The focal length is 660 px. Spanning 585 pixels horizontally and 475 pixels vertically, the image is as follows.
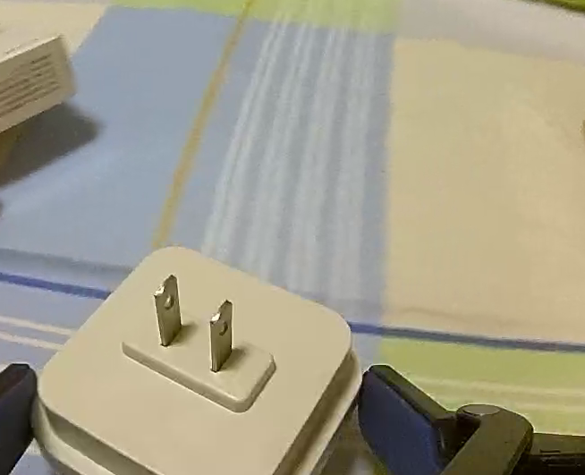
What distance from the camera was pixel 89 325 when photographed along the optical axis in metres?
0.13

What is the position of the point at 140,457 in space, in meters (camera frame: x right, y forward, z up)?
(-0.026, 0.112, -0.039)

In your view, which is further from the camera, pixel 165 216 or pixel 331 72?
pixel 331 72

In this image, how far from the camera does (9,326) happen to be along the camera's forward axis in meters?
0.19

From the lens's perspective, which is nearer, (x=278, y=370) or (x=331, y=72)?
(x=278, y=370)

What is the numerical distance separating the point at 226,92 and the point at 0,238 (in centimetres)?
11.4

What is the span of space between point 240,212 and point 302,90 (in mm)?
77

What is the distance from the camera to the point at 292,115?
0.886 ft

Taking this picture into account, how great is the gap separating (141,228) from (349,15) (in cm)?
17.3

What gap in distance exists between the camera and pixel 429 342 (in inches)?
8.04

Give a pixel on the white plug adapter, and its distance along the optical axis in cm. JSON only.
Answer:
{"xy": [201, 402], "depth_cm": 12.1}

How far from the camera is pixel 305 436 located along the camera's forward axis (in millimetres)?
124

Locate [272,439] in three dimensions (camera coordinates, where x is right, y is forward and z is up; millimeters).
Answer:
(-3, 117, -36)

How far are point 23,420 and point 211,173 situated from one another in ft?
0.46

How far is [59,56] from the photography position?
0.22m

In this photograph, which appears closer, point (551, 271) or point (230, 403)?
point (230, 403)

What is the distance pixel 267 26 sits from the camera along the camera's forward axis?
0.32 meters

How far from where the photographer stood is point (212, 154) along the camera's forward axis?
25.1 centimetres
